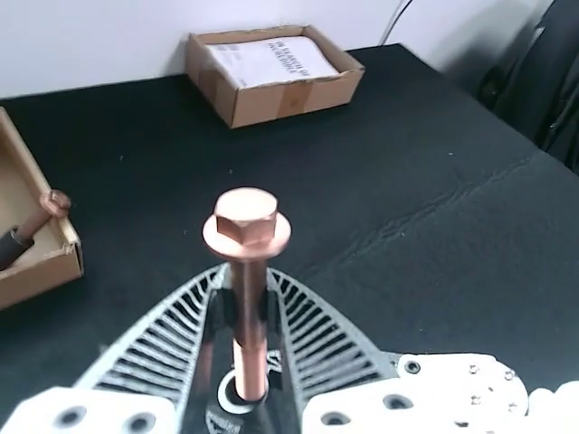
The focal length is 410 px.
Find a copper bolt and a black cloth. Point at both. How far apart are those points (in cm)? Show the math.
Copper bolt: at (55, 202), depth ≈ 26.5 cm
Black cloth: at (432, 221), depth ≈ 42.8 cm
Gap across the image ≈ 30.2 cm
Depth gap = 42.8 − 26.5 = 16.3 cm
Straight-line distance = √(gap across the image² + depth gap²) = √(30.2² + 16.3²) = 34.3 cm
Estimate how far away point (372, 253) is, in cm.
37.7
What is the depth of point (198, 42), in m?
0.443
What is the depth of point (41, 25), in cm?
36.3
